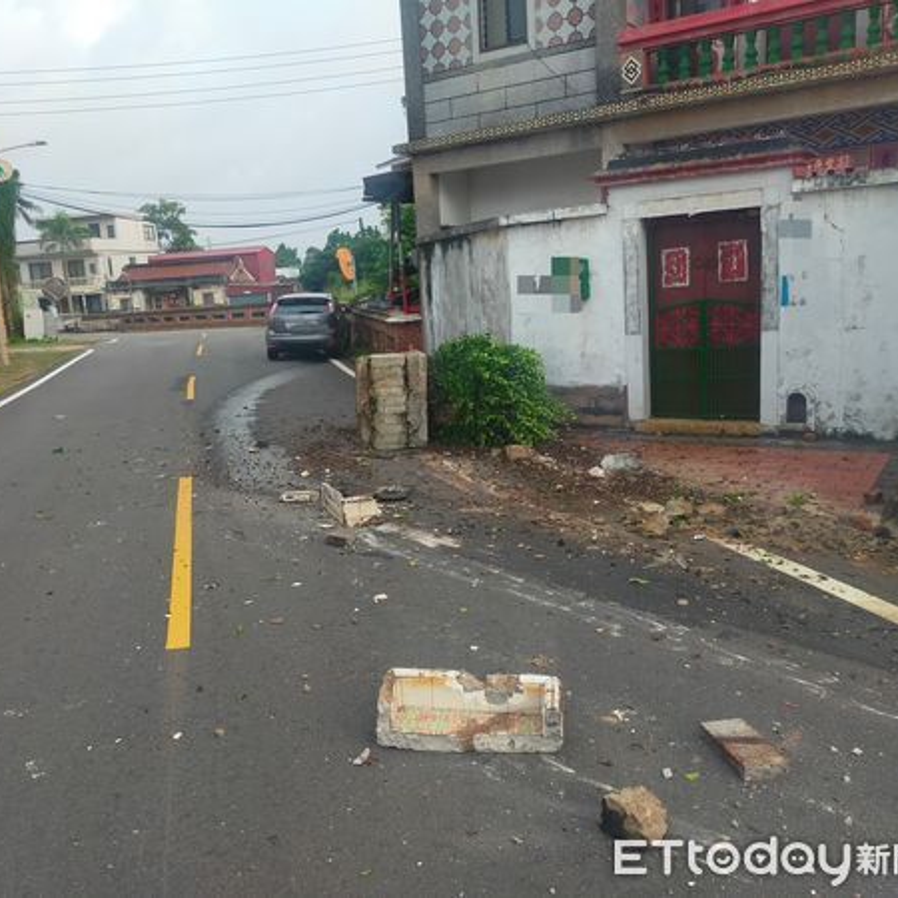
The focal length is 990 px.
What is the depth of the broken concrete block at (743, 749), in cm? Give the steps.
Endpoints: (722, 718), (770, 777)
Real size: about 29.9 cm
Apparent size = sqrt((770 - 722)^2 + (777 - 718)^2) = 76 px
Depth = focal length * real size / apparent size = 990 * 29.9 / 76 = 389.5 cm
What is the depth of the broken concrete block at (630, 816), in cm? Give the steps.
Endpoints: (599, 813), (667, 813)
Real size: about 23.5 cm
Apparent size = 667 - 599 = 68 px
Depth = focal length * real size / apparent size = 990 * 23.5 / 68 = 342.1 cm
